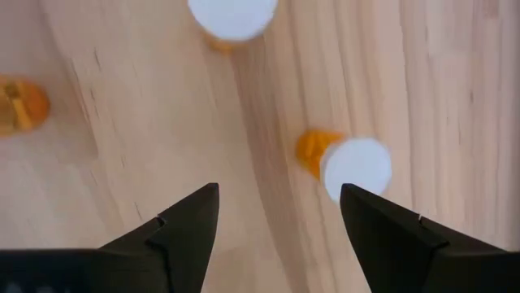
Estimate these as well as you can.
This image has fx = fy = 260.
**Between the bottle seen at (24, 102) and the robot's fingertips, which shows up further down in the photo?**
The robot's fingertips.

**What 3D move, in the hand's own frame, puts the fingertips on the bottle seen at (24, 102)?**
Left 15.4cm / up 2.6cm / forward 6.4cm.

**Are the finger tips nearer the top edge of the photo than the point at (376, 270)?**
Yes.

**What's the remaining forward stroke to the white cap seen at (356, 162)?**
Approximately 5.4cm.

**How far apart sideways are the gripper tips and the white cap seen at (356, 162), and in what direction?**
Right 5.0cm.

